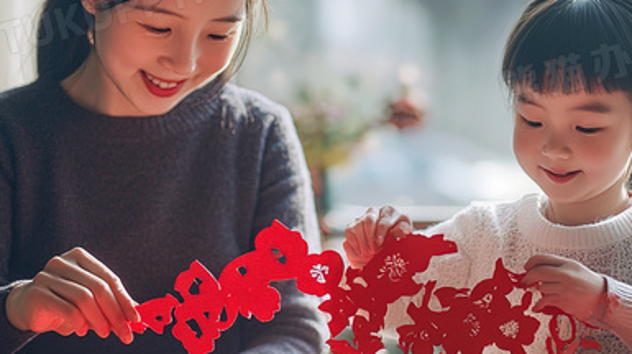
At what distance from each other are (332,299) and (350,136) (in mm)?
1390

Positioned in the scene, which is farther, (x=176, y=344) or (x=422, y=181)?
(x=422, y=181)

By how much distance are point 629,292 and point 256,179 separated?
63 centimetres

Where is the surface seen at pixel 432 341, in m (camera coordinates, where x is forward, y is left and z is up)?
(1.15, -0.12, -0.18)

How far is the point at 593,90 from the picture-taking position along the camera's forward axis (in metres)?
1.22

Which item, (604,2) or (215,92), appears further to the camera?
(215,92)

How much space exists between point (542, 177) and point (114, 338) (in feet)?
2.05

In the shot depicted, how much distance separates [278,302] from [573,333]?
1.08 ft

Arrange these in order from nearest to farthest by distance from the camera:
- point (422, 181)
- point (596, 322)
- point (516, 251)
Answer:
point (596, 322) → point (516, 251) → point (422, 181)

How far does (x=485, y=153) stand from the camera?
2671 mm

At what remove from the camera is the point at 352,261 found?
1210mm

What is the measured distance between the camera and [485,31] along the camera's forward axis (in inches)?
104

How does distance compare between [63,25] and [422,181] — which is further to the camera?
[422,181]

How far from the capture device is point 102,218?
1.50 metres

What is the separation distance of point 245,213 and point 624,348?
1.87 feet

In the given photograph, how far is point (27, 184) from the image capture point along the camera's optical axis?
1463 millimetres

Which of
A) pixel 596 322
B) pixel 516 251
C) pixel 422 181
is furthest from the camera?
pixel 422 181

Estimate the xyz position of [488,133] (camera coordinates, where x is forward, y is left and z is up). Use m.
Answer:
(2.66, -0.43, 0.11)

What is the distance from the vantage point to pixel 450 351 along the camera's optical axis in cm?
116

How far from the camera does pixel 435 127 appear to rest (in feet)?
8.78

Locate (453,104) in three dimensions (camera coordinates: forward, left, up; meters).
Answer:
(2.67, -0.34, 0.18)

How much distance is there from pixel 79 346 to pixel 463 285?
0.52m

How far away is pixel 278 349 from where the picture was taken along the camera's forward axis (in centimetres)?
144
